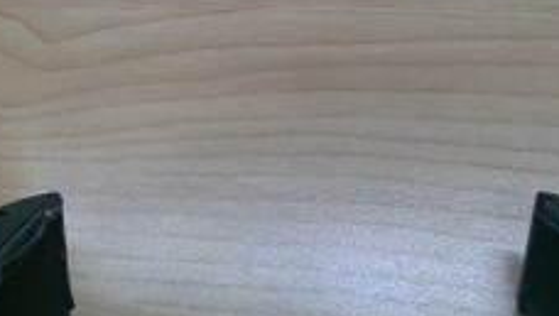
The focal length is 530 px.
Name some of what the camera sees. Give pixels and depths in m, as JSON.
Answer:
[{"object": "pale wooden worktop", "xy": [317, 77], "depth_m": 0.140}]

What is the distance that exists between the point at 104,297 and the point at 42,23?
9.8 cm

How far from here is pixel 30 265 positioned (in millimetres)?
76

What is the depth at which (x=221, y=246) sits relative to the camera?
4.75 inches

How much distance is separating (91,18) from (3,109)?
1.54 inches

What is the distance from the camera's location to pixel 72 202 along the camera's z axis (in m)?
0.133

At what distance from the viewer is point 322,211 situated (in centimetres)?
12.1

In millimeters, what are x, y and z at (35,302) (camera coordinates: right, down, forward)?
(-37, 22, 78)

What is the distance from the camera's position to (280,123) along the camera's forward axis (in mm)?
135

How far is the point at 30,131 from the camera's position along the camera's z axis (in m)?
0.147

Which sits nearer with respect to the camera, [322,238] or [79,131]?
[322,238]

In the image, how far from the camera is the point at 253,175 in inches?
5.06

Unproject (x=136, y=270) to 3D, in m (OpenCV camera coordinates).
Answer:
(-0.034, 0.026, 0.121)

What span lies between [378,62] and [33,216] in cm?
9.3

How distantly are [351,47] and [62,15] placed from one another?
9.4 centimetres

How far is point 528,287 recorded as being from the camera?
0.088m
